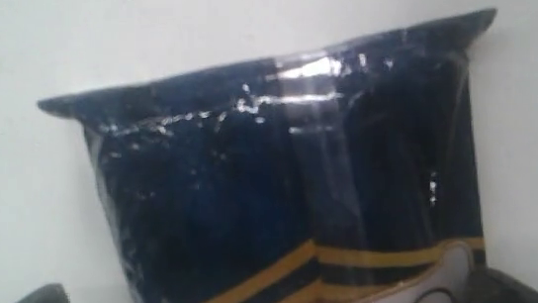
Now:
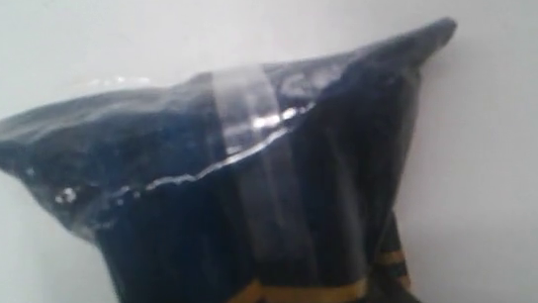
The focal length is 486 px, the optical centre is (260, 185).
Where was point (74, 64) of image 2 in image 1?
[134, 59]
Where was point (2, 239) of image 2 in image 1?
[56, 216]
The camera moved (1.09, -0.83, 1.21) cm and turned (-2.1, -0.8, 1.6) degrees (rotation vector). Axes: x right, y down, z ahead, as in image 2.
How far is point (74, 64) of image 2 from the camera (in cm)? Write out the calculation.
Match in image 1: (134, 59)
Lens distortion: small
Without the rotation = (134, 59) rotated by (2.1, 0.8, -1.6) degrees = (136, 44)
Parallax in x = 136 - 74 = 62 px
Pixels from centre = 136 - 260 = -124 px
Depth = (focal length × move right - pixels from centre × move ahead) / parallax = (486 × 1.09 - (-124) × 1.21) / 62 = (529.74 - (-150.04)) / 62 = 679.78 / 62 = 11.0 cm
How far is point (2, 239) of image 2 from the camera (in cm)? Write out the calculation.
Match in image 1: (56, 216)
Lens distortion: small
Without the rotation = (56, 216) rotated by (2.1, 0.8, -1.6) degrees = (65, 204)
Parallax in x = 65 - 2 = 63 px
Pixels from centre = 65 - 260 = -195 px
Depth = (focal length × move right - pixels from centre × move ahead) / parallax = (486 × 1.09 - (-195) × 1.21) / 63 = (529.74 - (-235.95)) / 63 = 765.69 / 63 = 12.2 cm
